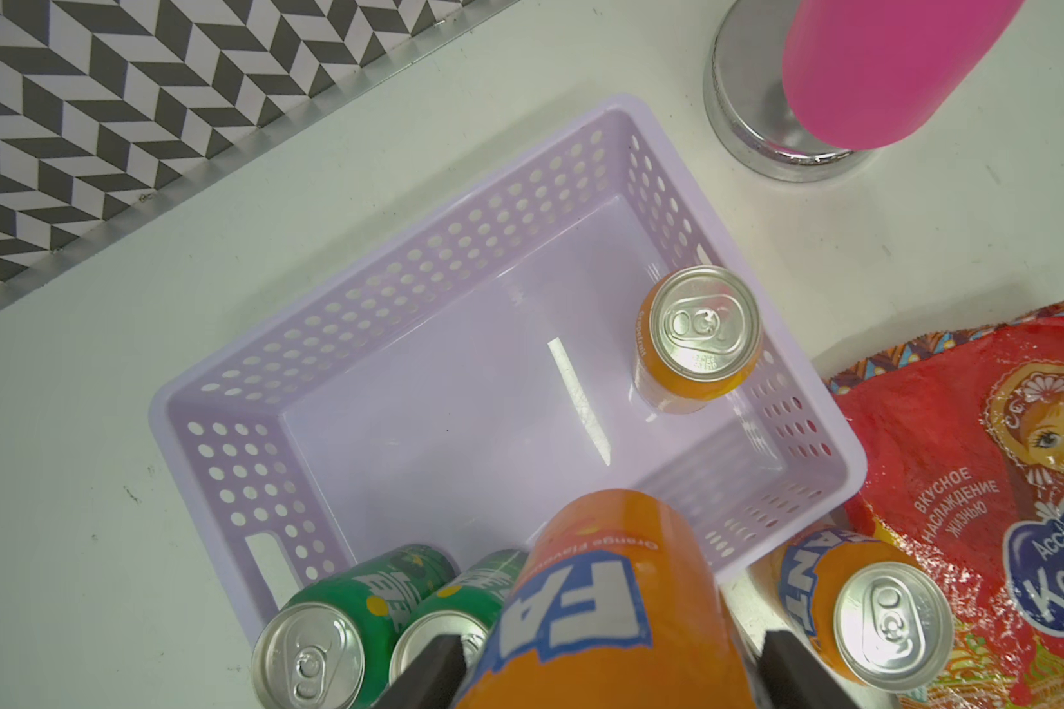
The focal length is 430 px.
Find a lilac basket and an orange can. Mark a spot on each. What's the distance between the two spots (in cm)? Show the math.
Lilac basket: at (428, 404), depth ≈ 32.7 cm
Orange can: at (699, 321), depth ≈ 21.2 cm
Offset across the image ≈ 18.0 cm
Depth offset = 32.7 - 21.2 = 11.5 cm
Straight-line distance = sqrt(offset across the image^2 + depth offset^2) = sqrt(18.0^2 + 11.5^2) = 21.4 cm
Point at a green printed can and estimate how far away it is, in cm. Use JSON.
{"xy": [325, 646], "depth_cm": 20.5}
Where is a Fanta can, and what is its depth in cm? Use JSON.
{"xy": [853, 592], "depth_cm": 20.1}
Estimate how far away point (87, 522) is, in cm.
33.5
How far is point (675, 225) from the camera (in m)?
0.277
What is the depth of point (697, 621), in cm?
7.3
